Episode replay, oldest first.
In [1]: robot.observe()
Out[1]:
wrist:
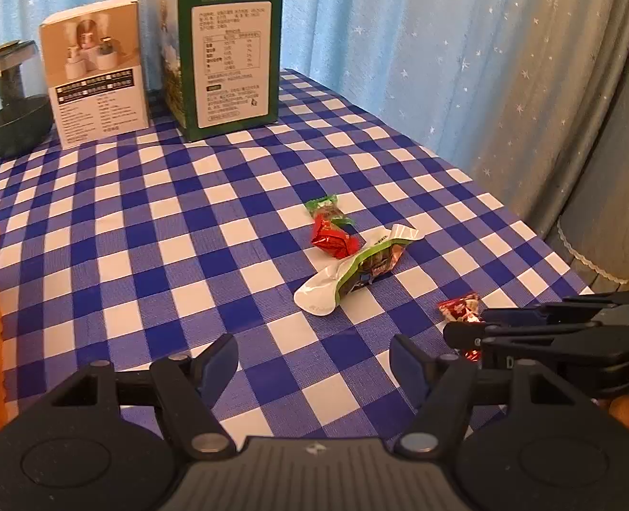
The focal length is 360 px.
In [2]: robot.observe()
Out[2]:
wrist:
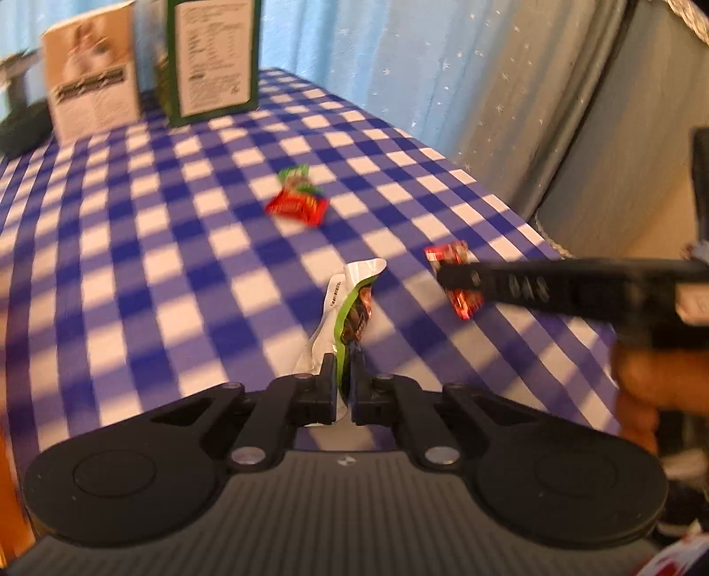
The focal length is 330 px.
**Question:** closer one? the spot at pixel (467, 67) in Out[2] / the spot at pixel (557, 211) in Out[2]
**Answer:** The spot at pixel (467, 67) in Out[2] is in front.

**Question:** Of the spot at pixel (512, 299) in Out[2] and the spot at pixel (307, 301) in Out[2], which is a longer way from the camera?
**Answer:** The spot at pixel (307, 301) in Out[2] is further.

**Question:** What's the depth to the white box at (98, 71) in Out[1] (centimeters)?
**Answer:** Somewhere near 34.9 cm.

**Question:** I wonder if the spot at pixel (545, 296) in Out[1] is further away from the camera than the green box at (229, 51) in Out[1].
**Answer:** Nope.

